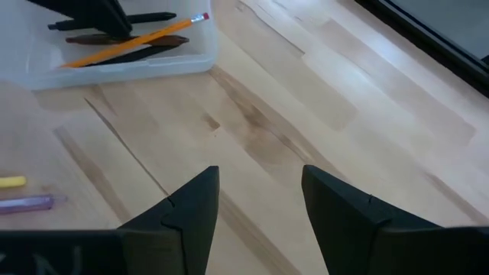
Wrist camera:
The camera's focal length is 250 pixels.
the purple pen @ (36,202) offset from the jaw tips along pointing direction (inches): 3.8
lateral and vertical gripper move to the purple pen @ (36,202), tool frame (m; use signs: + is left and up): [+0.206, -0.081]
